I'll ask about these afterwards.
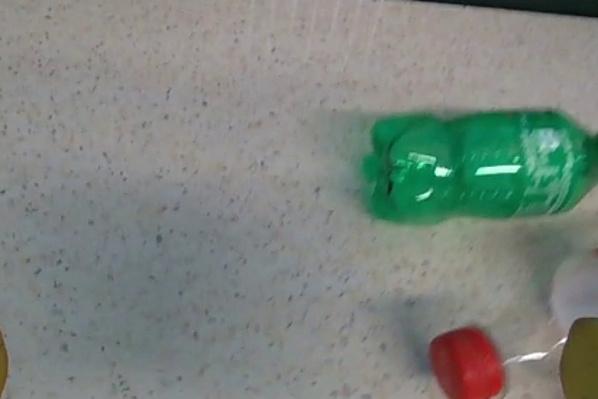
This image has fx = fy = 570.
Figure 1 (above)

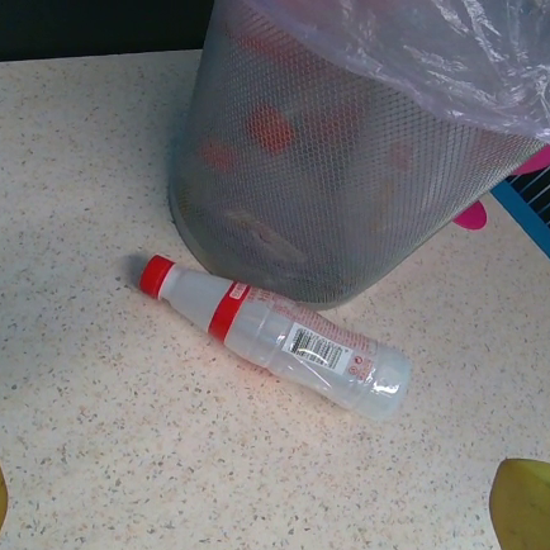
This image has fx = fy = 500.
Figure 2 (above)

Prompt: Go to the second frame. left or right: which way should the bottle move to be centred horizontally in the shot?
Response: left

